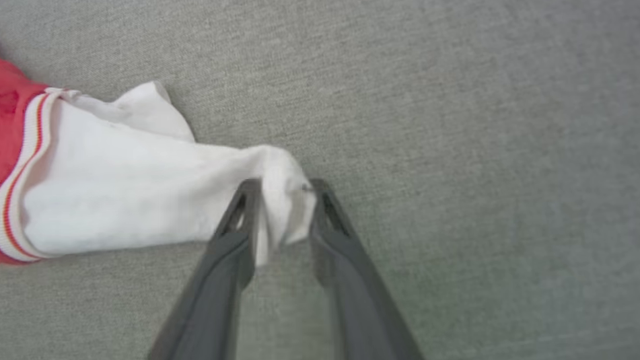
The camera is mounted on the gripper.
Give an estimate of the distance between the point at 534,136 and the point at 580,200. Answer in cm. 2.6 centimetres
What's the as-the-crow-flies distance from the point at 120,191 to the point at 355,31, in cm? 11.5 centimetres
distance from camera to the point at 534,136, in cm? 12.5 centimetres
